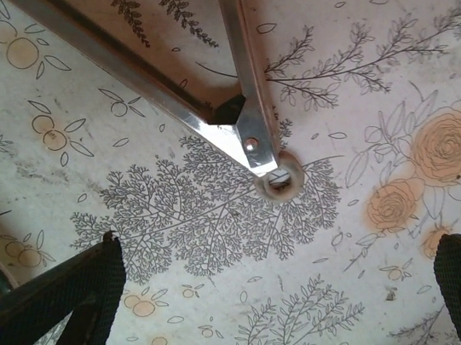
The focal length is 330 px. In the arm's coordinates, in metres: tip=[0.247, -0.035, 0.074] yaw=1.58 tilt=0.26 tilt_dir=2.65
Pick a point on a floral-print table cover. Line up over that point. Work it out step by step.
Floral-print table cover: at (426, 64)
Going straight down, the gripper lands at: (261, 178)
Offset right in the image ≈ 0.079 m
Offset up in the image ≈ 0.051 m
Image right, in the arm's axes = (cos(yaw), sin(yaw)) = (cos(1.58), sin(1.58)) = (-0.009, 1.000)
Image up, in the arm's axes = (-sin(yaw), cos(yaw)) = (-1.000, -0.009)
Move = offset right × image right + offset up × image up = 0.079 × (-0.009, 1.000) + 0.051 × (-1.000, -0.009) = (-0.052, 0.079) m
New position = tip + move = (0.247, -0.035) + (-0.052, 0.079) = (0.195, 0.044) m
Distance to move = √((-0.052)² + 0.079²) = 0.095 m
Already lined up (within 0.02 m)? 0.095 ≥ 0.02, so no
